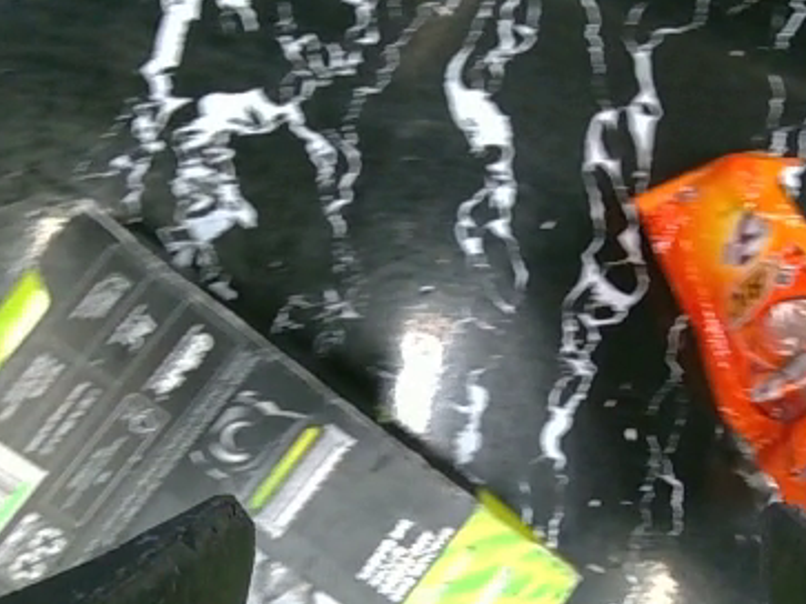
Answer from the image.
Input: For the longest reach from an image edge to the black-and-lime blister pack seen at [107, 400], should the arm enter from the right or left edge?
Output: right
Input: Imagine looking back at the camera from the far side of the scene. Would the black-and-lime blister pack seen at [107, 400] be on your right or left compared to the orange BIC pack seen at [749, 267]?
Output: right
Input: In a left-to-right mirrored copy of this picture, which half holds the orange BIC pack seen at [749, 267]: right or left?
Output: left
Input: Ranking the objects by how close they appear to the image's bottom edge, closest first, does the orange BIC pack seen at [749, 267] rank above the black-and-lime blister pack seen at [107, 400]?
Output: no
